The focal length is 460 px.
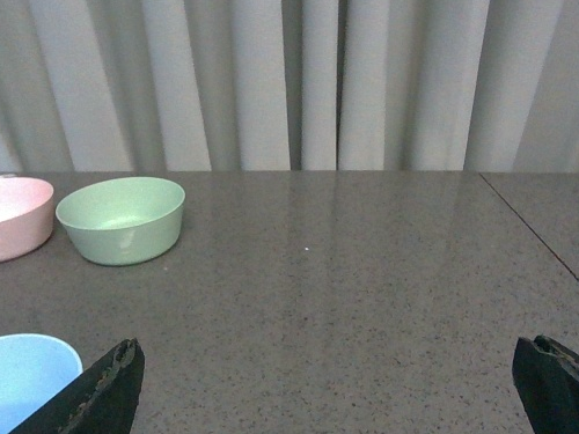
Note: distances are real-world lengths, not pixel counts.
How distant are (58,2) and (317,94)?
0.318 m

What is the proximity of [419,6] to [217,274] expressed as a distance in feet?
1.334

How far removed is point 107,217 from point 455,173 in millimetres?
443

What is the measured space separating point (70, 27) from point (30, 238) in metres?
0.273

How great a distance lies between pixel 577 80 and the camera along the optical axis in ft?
1.973

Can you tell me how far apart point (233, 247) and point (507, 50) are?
0.412 metres

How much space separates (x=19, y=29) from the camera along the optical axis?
57.1 cm

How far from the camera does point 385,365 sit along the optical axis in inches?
11.92

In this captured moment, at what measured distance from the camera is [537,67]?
580mm

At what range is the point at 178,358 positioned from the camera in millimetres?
308

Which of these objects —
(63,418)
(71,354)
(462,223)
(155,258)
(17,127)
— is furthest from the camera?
(17,127)

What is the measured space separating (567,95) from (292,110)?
357 millimetres

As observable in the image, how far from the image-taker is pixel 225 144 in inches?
25.12

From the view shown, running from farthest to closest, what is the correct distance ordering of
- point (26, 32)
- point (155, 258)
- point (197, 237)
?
point (26, 32) > point (197, 237) > point (155, 258)

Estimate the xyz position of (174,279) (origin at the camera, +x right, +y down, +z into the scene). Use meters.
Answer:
(-0.100, 0.054, 0.394)

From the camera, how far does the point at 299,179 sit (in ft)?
1.966

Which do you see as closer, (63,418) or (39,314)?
(63,418)

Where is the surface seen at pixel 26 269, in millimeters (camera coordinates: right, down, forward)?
(-238, 47, 406)

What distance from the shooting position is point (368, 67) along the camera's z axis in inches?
22.50

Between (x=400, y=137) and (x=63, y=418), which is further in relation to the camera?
(x=400, y=137)

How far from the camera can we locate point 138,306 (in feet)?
1.182

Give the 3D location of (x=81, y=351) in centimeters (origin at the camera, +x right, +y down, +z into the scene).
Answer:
(-14.6, 9.4, 31.5)

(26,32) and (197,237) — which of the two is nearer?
(197,237)
